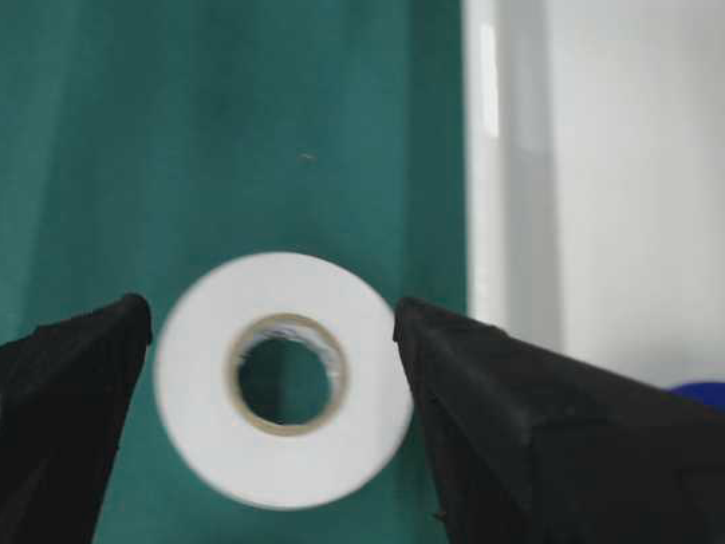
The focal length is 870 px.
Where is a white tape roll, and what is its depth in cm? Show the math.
Location: (298, 296)
Edge pixels: (253, 256), (306, 507)
Size in pixels = √((306 - 253)² + (507 - 256)²) = 257 px
Real size ≈ 7.6 cm
Depth = focal length × real size / size in pixels = 870 × 7.6 / 257 = 25.7 cm
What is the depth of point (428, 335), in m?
0.13
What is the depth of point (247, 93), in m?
0.30
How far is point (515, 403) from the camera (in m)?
0.10
